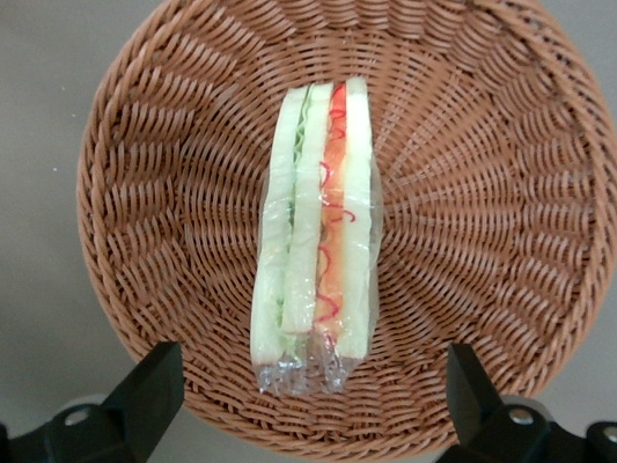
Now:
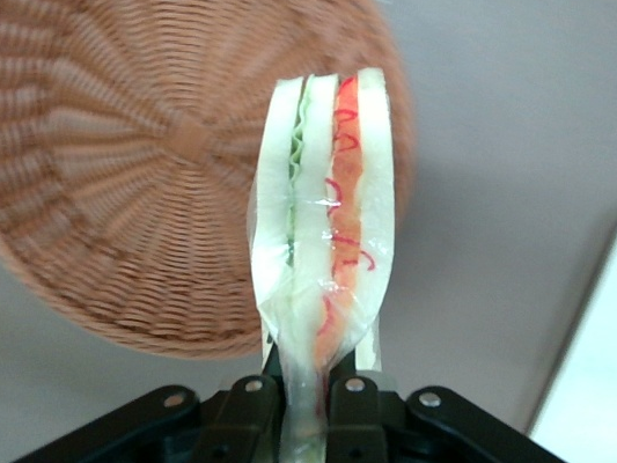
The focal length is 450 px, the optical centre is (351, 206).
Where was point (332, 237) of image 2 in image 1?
moved
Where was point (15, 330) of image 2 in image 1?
[53, 352]
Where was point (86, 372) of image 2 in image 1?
hidden
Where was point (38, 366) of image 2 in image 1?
[65, 397]
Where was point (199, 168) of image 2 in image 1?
hidden
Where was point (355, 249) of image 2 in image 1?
moved
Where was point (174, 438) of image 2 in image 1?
on the gripper
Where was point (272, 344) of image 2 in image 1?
on the gripper
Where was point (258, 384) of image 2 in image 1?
on the gripper
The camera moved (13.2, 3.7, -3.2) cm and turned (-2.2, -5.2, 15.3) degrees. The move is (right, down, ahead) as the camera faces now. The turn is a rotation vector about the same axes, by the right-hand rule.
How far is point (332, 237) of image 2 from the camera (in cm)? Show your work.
Same point in image 1: it moved, so can't triangulate
Estimated depth ≈ 14.7 cm
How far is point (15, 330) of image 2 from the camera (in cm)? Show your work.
Same point in image 1: (53, 352)
Lens distortion: small
With the camera's turn undone = (53, 352) rotated by (2.2, 5.2, -15.3) degrees = (155, 390)
Parallax in x = 155 − 15 = 140 px
Pixels from centre = 155 − 351 = -196 px
Depth = (focal length × move right − pixels from centre × move ahead) / parallax = (450 × 13.2 − (-196) × (-3.2)) / 140 = (5940 − 627.2) / 140 = 5312.8 / 140 = 37.9 cm
